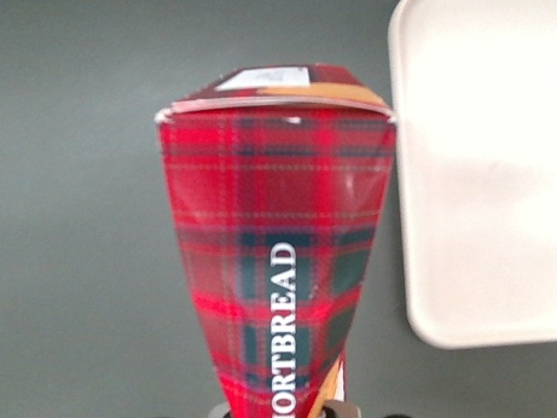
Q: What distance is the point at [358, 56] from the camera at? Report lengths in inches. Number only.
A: 13.0
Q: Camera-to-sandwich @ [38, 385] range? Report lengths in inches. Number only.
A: no sandwich in this image
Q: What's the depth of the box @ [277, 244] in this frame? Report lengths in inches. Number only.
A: 3.1
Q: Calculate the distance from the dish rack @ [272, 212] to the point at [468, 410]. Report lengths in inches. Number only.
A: can't see any dish rack
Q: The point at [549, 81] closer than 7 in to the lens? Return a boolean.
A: false
